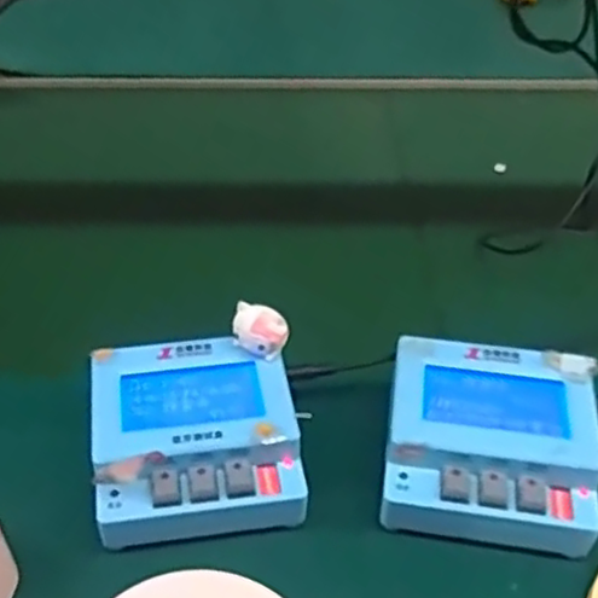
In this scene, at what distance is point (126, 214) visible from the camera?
662 mm

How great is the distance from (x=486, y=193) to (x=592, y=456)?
1.024 feet

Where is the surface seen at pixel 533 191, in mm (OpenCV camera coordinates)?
(184, -84, 643)

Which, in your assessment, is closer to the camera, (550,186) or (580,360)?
(580,360)

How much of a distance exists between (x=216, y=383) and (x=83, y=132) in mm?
500

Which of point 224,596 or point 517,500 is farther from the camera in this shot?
point 517,500

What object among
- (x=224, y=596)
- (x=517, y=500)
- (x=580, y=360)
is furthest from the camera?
(x=580, y=360)

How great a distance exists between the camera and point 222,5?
94.8 centimetres

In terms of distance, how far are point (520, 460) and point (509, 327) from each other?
170 millimetres

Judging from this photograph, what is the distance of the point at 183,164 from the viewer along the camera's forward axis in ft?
2.749

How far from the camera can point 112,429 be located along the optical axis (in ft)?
1.266

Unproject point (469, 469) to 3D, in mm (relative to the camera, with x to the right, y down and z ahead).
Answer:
(82, 82, 388)

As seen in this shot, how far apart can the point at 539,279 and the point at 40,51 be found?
57.0 cm

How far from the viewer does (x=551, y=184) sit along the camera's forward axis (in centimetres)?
66.5

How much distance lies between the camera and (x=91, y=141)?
832 millimetres

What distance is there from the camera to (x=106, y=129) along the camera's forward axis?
0.831m

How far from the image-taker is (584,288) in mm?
566

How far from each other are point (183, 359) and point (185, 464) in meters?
0.065

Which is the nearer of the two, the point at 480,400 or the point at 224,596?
the point at 224,596

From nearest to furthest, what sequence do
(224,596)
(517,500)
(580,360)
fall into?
(224,596) < (517,500) < (580,360)

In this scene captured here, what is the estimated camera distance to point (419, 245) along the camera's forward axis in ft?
1.973

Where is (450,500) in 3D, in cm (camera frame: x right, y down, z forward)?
(7.2, 9.7, 38.4)

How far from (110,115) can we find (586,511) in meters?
0.627
